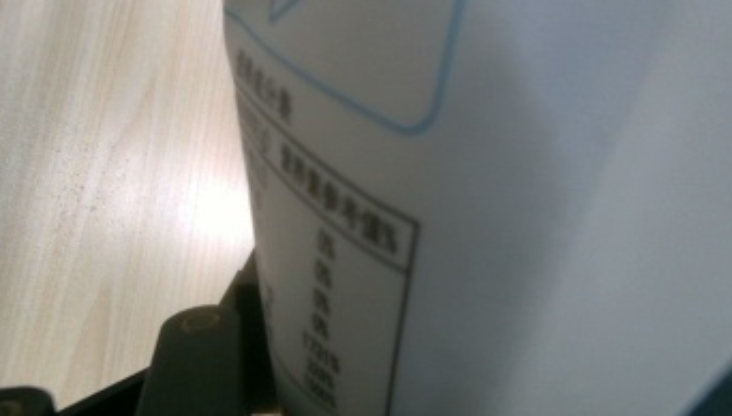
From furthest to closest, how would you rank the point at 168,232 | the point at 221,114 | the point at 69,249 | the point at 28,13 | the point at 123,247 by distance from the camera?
the point at 221,114 > the point at 168,232 > the point at 123,247 > the point at 69,249 > the point at 28,13

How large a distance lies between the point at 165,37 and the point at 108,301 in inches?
4.52

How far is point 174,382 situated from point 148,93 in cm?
16.4

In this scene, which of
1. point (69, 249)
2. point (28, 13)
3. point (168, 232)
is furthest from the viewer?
point (168, 232)

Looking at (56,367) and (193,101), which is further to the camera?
(193,101)

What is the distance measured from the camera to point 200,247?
0.855 ft

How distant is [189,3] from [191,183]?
3.45 inches

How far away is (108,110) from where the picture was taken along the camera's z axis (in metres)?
0.173

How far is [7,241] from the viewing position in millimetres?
137

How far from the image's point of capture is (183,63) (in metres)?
0.220

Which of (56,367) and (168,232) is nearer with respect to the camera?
(56,367)

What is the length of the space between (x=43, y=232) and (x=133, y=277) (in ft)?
0.184

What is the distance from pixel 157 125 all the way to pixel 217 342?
0.159 meters

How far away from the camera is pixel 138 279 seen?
8.03 inches

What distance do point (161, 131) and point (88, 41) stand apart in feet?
0.182

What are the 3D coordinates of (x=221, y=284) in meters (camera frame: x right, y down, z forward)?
(-0.092, 0.048, 0.294)

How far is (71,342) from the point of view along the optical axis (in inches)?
6.65

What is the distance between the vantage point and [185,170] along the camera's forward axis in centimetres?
23.5

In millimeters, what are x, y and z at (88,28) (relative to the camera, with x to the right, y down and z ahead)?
(-95, -61, 158)

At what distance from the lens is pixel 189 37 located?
0.732 ft

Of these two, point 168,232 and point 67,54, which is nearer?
point 67,54

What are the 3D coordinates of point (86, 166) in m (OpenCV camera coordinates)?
(-0.100, -0.015, 0.165)

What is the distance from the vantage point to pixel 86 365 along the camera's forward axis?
0.177 meters
